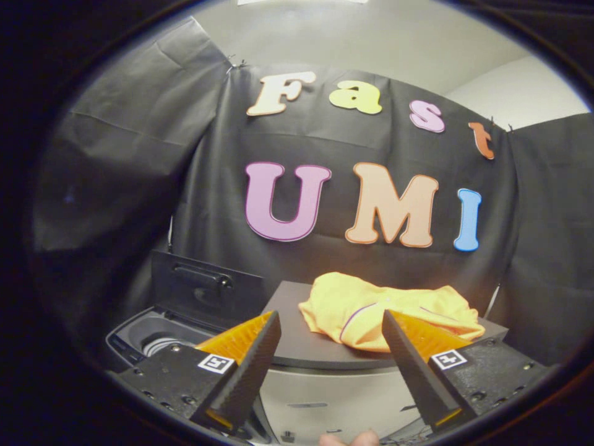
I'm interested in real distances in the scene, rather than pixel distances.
Tell me the distance between the spot at pixel (x=190, y=238) and the spot at pixel (x=483, y=238). A rough figure will do.
117 cm
How far is the spot at pixel (x=279, y=209) to the spot at pixel (x=188, y=195)? A rough figure will do.
34 cm
Find the distance between the spot at pixel (x=372, y=146) and the spot at pixel (x=363, y=151). A rough figure will do.
4 cm
What's the range from the camera to the spot at pixel (x=188, y=195)? A rough figure will do.
65 cm
How far is the spot at pixel (x=363, y=151) from where the picture was taken? A rough figure will do.
65 cm
Along the viewing direction, how far away is the spot at pixel (x=190, y=238)? A rough figure will do.
67 cm
how far away is the spot at pixel (x=337, y=99) from the camera in this shot
A rough figure will do.
68 cm
